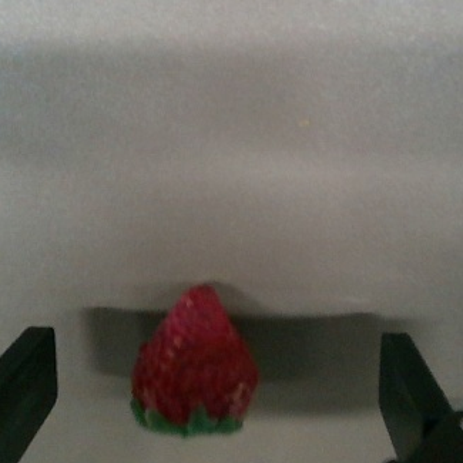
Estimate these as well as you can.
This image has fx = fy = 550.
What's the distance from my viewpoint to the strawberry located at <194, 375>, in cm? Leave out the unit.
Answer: 13.8
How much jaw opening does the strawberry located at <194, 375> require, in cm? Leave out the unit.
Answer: 3.2
